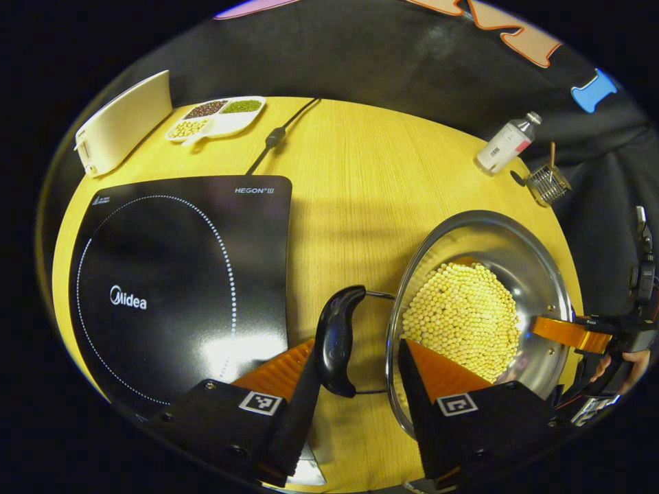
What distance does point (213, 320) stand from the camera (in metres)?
0.12

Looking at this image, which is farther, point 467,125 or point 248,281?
point 467,125

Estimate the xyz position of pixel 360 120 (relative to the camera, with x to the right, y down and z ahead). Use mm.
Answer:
(44, -253, 324)

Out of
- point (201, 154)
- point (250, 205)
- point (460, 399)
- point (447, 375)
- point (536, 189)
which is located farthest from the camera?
point (536, 189)

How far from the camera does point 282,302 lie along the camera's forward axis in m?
0.13

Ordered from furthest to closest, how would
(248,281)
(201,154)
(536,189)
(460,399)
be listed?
(536,189), (201,154), (248,281), (460,399)

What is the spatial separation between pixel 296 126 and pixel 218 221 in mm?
237

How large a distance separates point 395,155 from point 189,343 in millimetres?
347

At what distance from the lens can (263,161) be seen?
24.8 cm

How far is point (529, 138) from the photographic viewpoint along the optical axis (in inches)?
8.13

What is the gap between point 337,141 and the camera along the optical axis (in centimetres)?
28.5

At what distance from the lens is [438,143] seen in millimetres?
338

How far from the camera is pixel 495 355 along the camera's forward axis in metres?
0.16

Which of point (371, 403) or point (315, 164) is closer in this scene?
point (371, 403)

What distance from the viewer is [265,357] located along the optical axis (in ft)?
0.38

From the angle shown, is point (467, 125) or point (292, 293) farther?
point (467, 125)

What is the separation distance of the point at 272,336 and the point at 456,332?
16.5cm

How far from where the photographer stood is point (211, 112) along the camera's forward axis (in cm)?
27.1

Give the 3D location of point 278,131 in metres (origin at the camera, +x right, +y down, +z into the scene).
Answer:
(-0.071, -0.167, 0.241)

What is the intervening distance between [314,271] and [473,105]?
1.663ft

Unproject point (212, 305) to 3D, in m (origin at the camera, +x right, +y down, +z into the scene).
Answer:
(-0.078, 0.042, 0.125)

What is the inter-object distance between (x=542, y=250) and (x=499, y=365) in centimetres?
15.7

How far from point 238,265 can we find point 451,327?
19.2cm
